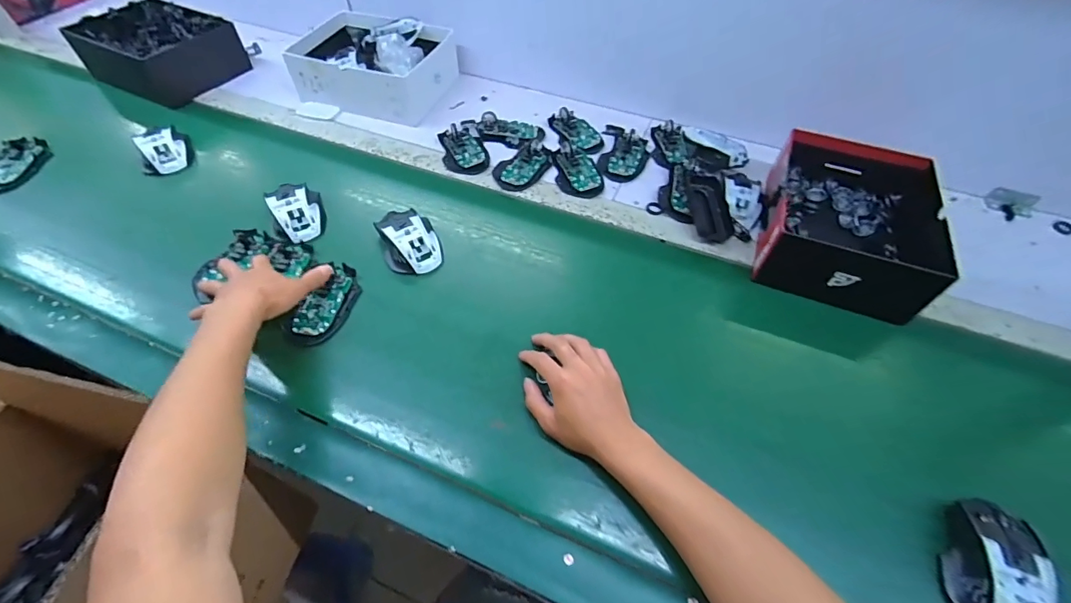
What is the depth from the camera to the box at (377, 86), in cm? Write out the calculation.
Opposite edges: (286, 49), (455, 82)
Physical span parallel to the image plane ≈ 31.5 cm
Span in the image = √((455 − 286)² + (82 − 49)²) = 172 px
Focal length ≈ 450 px
Distance = focal length × physical span / span in the image = 450 × 31.5 / 172 = 82.4 cm
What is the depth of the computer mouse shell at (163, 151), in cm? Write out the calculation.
Opposite edges: (136, 147), (192, 147)
Physical span parallel to the image plane ≈ 8.9 cm
Span in the image = 192 − 136 = 56 px
Distance = focal length × physical span / span in the image = 450 × 8.9 / 56 = 71.5 cm
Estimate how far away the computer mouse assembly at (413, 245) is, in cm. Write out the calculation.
Opposite edges: (398, 211), (420, 275)
Physical span parallel to the image plane ≈ 9.1 cm
Span in the image = √((420 − 398)² + (275 − 211)²) = 68 px
Distance = focal length × physical span / span in the image = 450 × 9.1 / 68 = 60.2 cm
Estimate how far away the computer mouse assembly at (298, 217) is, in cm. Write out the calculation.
Opposite edges: (284, 184), (313, 240)
Physical span parallel to the image plane ≈ 8.9 cm
Span in the image = √((313 − 284)² + (240 − 184)²) = 63 px
Distance = focal length × physical span / span in the image = 450 × 8.9 / 63 = 63.6 cm
